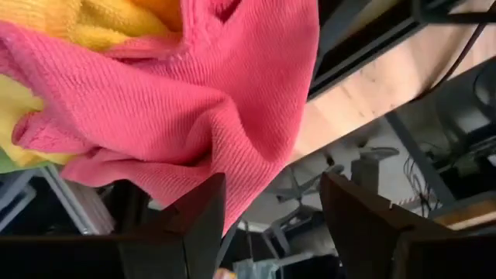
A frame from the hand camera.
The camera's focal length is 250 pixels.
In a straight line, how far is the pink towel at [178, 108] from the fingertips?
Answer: around 0.067 meters
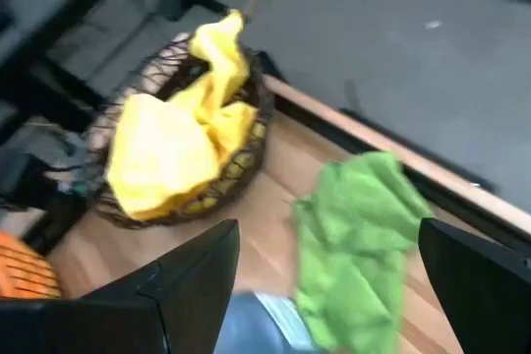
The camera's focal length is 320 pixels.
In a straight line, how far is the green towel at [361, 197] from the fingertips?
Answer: around 0.277 meters
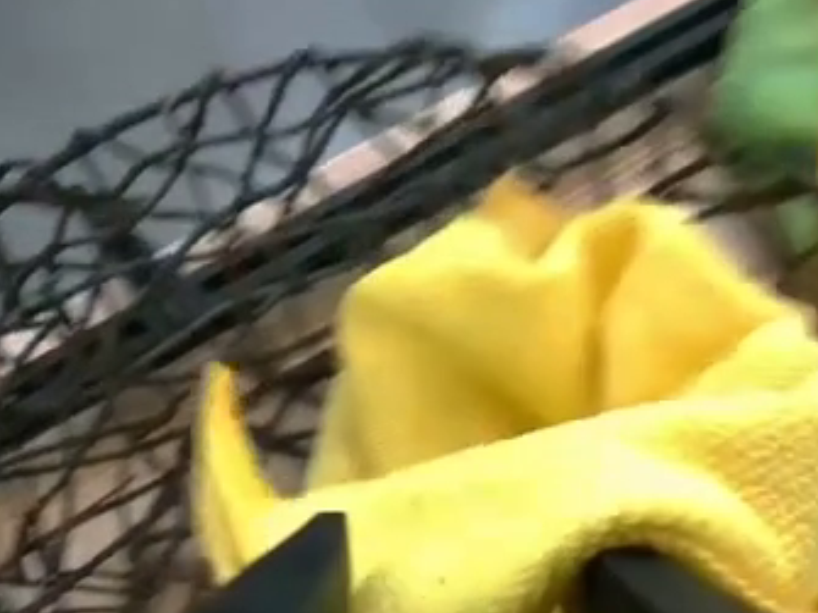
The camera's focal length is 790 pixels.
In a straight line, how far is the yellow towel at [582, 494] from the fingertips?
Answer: around 0.025 meters
